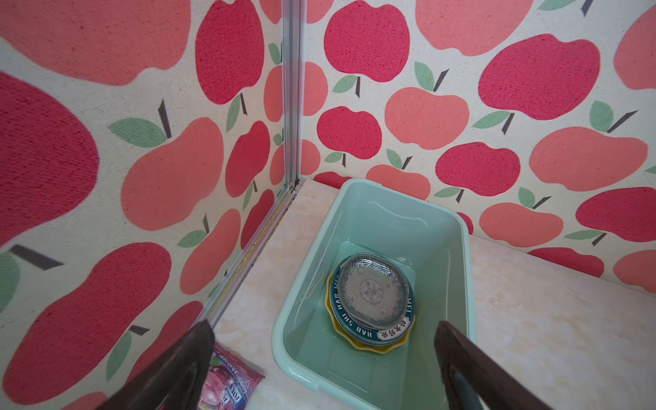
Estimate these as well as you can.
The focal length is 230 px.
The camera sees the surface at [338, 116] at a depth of 62.2 cm.
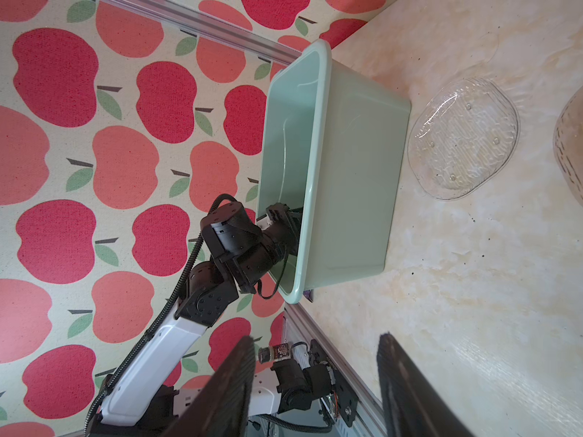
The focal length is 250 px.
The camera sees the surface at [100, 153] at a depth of 61.6 cm.
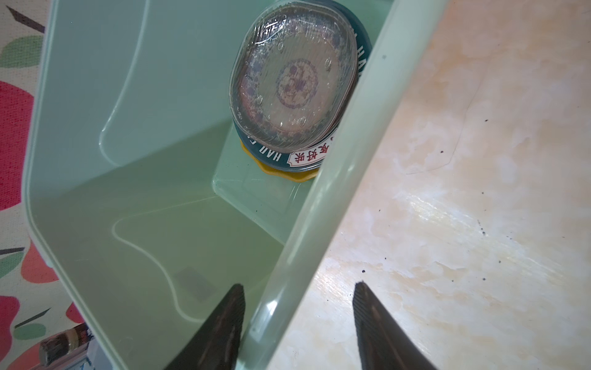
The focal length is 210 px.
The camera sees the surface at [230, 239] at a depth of 25.5 cm.
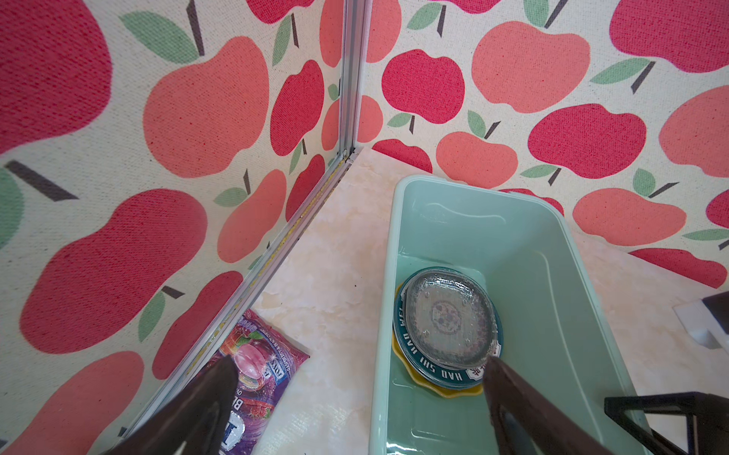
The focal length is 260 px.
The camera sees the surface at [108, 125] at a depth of 21.4 cm.
